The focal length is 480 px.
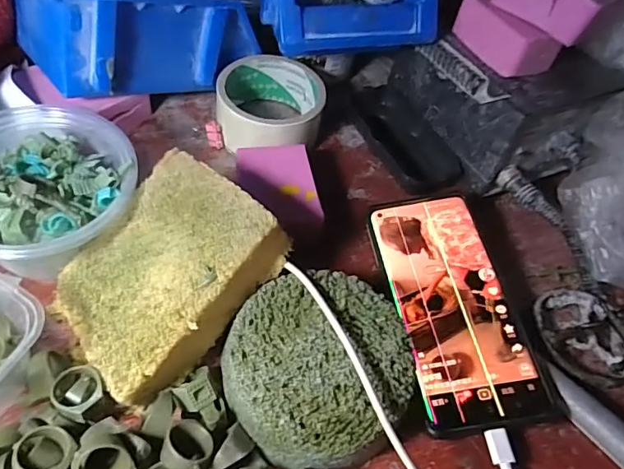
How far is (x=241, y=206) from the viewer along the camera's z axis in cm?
26.9

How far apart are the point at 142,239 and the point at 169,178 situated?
0.135ft

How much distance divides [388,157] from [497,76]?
9.3 cm

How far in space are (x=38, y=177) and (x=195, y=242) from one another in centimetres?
10.6

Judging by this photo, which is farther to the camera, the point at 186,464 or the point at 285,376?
the point at 285,376

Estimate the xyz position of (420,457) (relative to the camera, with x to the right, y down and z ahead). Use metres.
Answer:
(0.062, 0.129, 0.281)

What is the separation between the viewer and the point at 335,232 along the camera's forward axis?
0.36 metres

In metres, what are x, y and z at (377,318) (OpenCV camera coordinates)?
(0.037, 0.048, 0.277)

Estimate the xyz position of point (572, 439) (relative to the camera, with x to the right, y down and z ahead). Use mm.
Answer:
(156, 124, 300)

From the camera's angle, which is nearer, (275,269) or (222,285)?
(222,285)

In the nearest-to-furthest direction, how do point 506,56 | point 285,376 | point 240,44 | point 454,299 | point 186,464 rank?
point 186,464 → point 285,376 → point 454,299 → point 506,56 → point 240,44

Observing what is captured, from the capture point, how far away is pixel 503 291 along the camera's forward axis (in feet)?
1.06

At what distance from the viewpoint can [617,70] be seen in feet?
1.26

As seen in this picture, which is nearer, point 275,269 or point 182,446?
point 182,446

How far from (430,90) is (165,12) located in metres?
0.21

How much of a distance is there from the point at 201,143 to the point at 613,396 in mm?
347

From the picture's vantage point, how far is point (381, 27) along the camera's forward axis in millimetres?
360

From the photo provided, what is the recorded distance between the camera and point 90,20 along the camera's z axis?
0.31 meters

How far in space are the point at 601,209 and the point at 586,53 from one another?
0.412ft

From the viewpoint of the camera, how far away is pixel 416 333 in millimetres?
309

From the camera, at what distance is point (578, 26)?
1.078 feet

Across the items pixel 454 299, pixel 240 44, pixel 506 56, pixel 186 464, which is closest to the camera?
pixel 186 464

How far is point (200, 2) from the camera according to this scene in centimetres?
35.6
